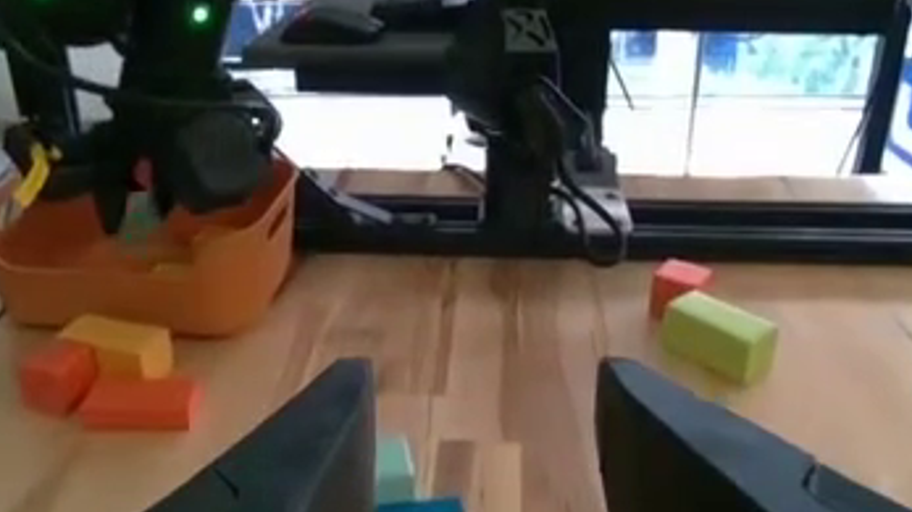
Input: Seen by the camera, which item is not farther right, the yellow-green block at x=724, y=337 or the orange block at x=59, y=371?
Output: the orange block
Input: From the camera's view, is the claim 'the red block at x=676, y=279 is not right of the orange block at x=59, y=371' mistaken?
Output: yes
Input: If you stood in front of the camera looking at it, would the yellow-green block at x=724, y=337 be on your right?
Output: no
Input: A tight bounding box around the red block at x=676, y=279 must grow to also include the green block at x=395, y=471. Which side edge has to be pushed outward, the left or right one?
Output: left
